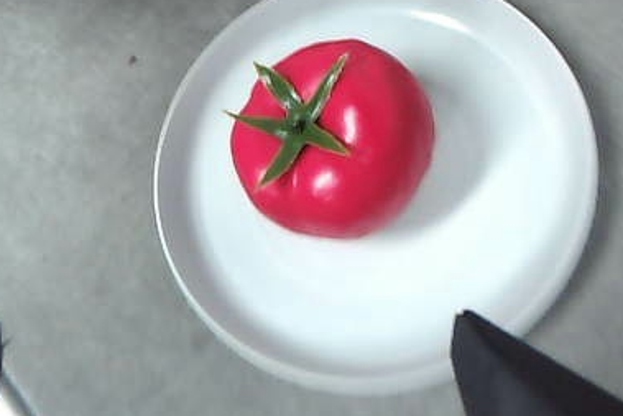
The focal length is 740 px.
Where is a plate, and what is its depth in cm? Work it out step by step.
Location: (336, 316)
Opposite edges: (185, 293), (564, 62)
Apparent size = √((564 − 185)² + (293 − 62)²) = 444 px
Physical size ≈ 18.4 cm
Depth = focal length × physical size / apparent size = 740 × 18.4 / 444 = 30.7 cm
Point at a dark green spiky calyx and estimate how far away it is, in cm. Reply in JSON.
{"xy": [296, 129], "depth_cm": 29.0}
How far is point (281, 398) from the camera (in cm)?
31.2
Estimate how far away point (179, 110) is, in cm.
35.4
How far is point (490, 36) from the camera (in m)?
0.321
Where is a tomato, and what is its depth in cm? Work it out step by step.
Location: (332, 132)
Opposite edges: (230, 138), (433, 138)
Apparent size = 433 − 230 = 203 px
Physical size ≈ 8.1 cm
Depth = focal length × physical size / apparent size = 740 × 8.1 / 203 = 29.5 cm
